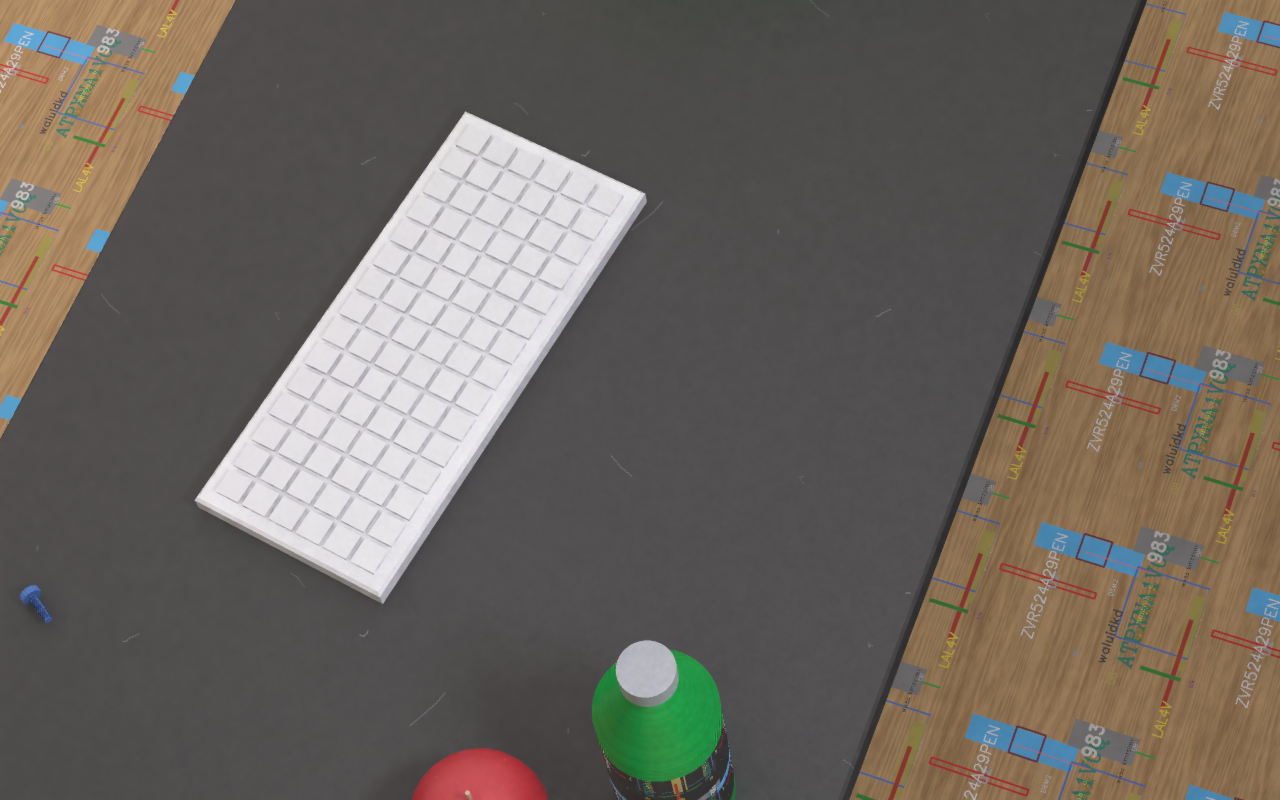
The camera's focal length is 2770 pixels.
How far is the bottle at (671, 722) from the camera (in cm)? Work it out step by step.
Actual size ≈ 6.4 cm
Opposite edges: (597, 737), (722, 713)
Size in pixels = √((722 − 597)² + (737 − 713)²) = 127 px
Depth = focal length × actual size ÷ size in pixels = 2770 × 6.4 ÷ 127 = 139.6 cm
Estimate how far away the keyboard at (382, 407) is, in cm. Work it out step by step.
Actual size ≈ 30.1 cm
Opposite edges: (287, 553), (551, 151)
Size in pixels = √((551 − 287)² + (553 − 151)²) = 481 px
Depth = focal length × actual size ÷ size in pixels = 2770 × 30.1 ÷ 481 = 173.3 cm
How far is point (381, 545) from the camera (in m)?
1.591
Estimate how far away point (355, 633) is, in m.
1.583
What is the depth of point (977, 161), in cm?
168.7
